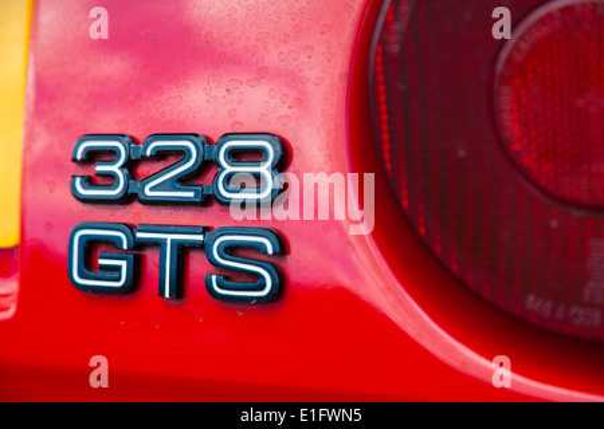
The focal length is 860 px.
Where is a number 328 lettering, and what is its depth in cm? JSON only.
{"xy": [181, 169], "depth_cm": 30.4}
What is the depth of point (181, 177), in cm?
30.4
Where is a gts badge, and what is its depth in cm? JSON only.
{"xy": [177, 193], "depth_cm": 30.4}
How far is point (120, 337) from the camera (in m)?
0.317
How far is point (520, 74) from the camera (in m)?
0.254
